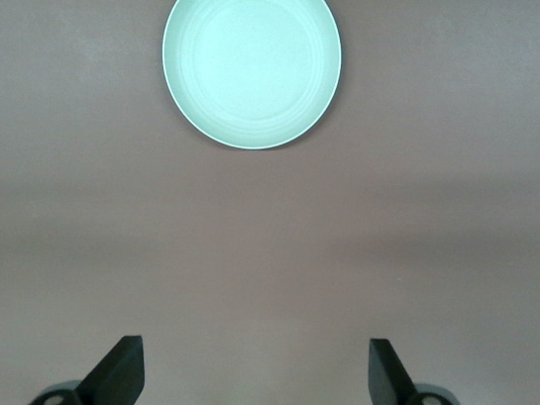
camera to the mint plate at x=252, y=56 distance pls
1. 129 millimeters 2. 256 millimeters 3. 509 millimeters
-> 3.
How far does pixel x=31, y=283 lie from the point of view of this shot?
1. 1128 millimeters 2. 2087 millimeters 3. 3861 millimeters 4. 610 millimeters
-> 4.
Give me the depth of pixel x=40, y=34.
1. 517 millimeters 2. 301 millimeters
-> 1.
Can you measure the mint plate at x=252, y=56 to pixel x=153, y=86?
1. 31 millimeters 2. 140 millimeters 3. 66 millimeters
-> 2.
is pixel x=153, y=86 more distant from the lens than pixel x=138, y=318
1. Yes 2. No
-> 2.
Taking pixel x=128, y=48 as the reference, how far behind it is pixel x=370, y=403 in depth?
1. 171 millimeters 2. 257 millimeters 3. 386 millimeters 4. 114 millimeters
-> 4.
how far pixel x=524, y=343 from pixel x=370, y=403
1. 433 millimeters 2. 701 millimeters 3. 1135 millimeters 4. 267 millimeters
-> 4.
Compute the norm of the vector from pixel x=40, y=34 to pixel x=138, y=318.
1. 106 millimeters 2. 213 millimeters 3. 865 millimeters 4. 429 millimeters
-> 4.
